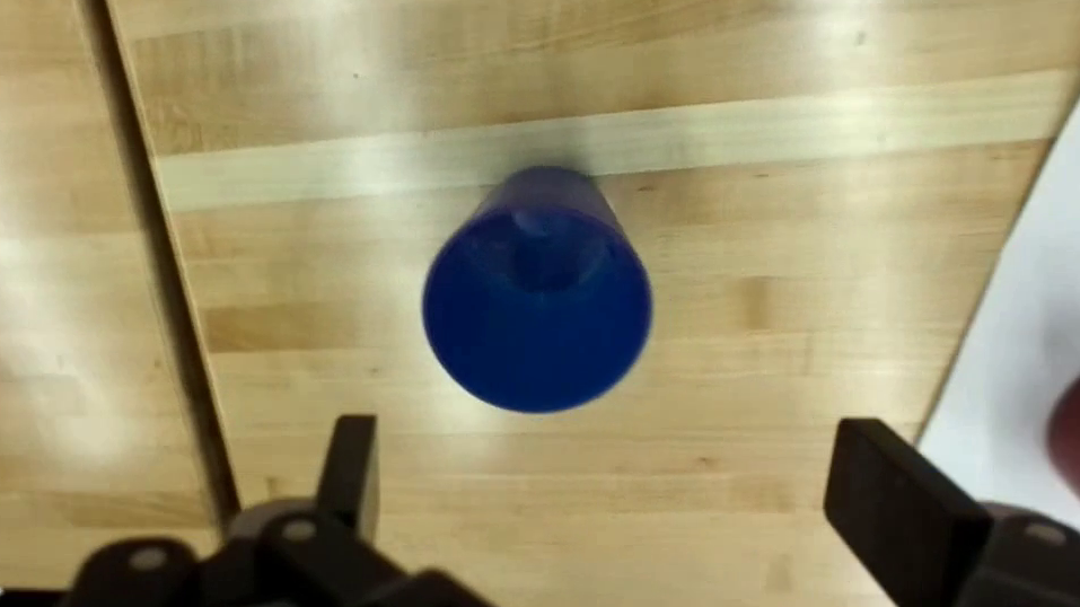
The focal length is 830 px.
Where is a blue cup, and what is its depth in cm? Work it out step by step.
Position in the image: (535, 291)
Opposite edges: (458, 383), (618, 223)
Apparent span = sqrt((618 - 458)**2 + (383 - 223)**2) = 226 px
True span ~ 7.8 cm
Depth = focal length * true span / apparent span = 830 * 7.8 / 226 = 28.6 cm
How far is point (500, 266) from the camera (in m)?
0.298
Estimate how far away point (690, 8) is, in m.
0.332
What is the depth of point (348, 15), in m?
0.353
